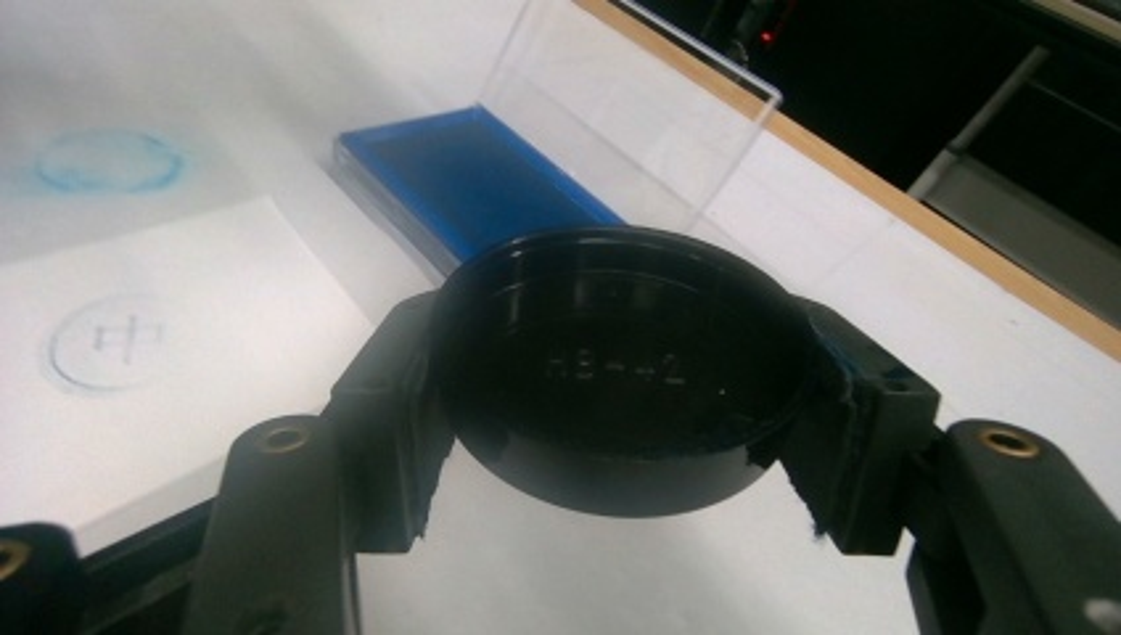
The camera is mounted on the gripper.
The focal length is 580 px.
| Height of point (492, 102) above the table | 2.0 cm. |
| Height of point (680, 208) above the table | 3.2 cm. |
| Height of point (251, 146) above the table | 0.0 cm. |
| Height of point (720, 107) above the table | 7.3 cm. |
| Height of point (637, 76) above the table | 6.5 cm. |
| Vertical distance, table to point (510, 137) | 1.5 cm. |
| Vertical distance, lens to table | 16.8 cm. |
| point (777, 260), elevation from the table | 0.0 cm. |
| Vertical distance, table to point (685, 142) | 5.5 cm. |
